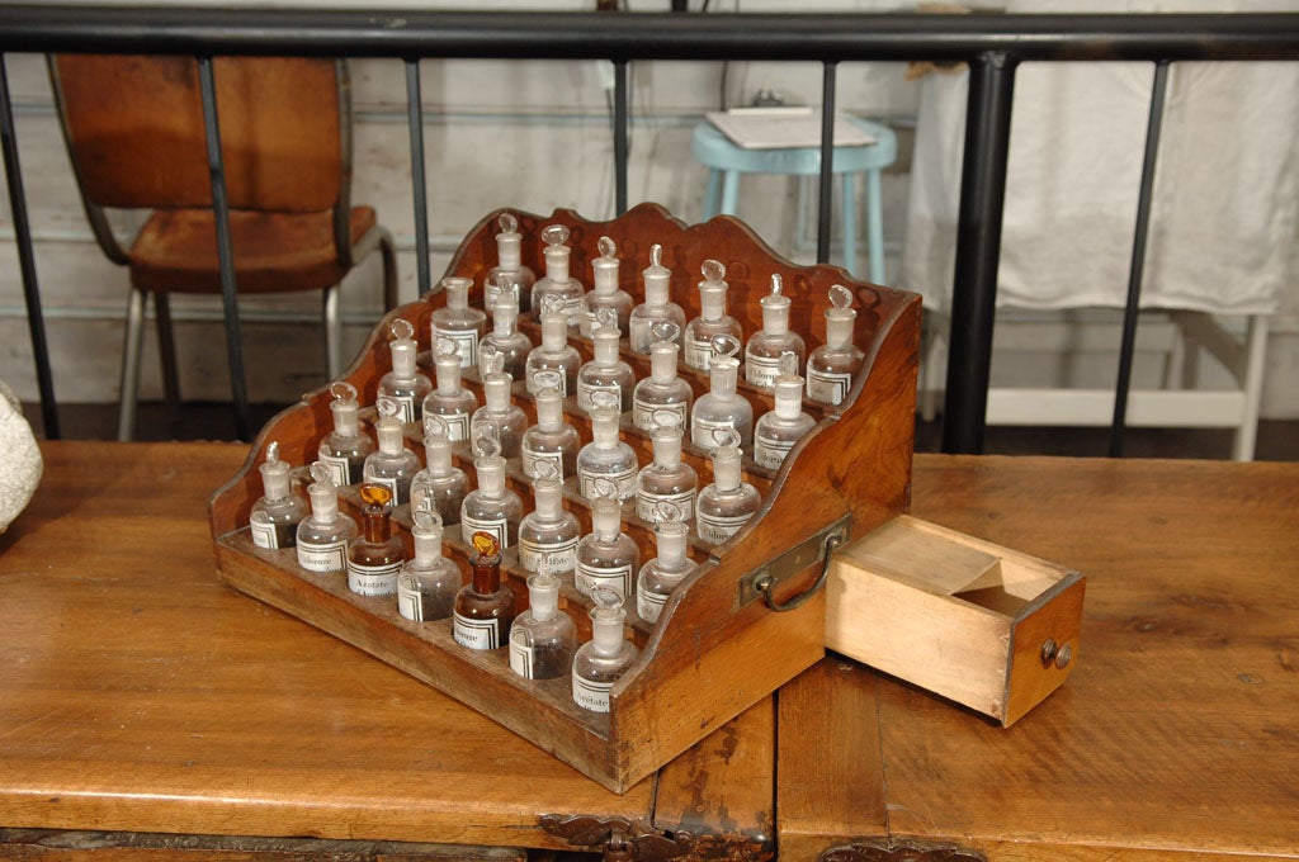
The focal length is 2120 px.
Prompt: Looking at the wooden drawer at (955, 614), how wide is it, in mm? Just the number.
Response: 125

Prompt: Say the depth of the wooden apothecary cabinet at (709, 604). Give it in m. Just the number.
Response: 1.591

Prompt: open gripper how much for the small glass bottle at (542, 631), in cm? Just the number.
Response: 5.1

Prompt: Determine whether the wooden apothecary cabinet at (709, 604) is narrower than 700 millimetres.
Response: yes

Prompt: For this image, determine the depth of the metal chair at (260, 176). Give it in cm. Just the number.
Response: 346.7

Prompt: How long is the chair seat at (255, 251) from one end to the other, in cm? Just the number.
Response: 41.6

